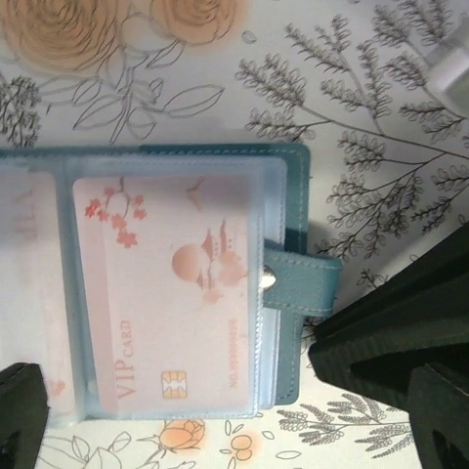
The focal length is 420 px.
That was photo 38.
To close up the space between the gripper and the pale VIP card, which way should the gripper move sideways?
left
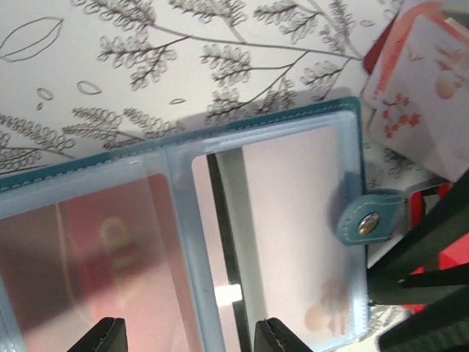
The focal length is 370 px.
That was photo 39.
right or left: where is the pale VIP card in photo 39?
right
